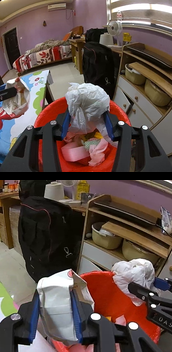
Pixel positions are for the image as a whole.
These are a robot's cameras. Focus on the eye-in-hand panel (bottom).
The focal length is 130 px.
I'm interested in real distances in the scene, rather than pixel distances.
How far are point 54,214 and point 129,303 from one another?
57.7 centimetres

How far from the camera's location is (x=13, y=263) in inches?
48.32

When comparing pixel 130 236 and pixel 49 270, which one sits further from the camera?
pixel 49 270

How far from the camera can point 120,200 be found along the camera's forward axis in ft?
2.621

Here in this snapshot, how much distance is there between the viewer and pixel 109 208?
0.600 m

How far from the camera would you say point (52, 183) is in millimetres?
770

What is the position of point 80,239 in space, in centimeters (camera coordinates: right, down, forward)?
(-3.3, -17.0, 81.0)

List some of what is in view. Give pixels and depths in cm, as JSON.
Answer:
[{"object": "bin", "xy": [107, 297], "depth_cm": 37.8}, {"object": "black backpack", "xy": [45, 234], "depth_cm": 70.2}, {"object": "plastic bag", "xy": [135, 275], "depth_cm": 18.6}, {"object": "white paper bag", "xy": [59, 307], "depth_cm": 10.4}]

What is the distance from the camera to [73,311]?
9.7 centimetres

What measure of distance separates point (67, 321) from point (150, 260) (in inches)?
23.85

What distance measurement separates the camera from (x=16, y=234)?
1.187m

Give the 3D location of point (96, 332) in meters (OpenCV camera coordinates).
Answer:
(0.008, 0.040, 0.070)

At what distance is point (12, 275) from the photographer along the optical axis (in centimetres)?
109.2

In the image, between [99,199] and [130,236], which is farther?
[99,199]

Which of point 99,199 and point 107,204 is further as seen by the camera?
point 99,199

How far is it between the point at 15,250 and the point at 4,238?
22.7cm

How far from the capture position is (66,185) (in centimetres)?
71.2

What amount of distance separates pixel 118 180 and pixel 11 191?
4.361 feet
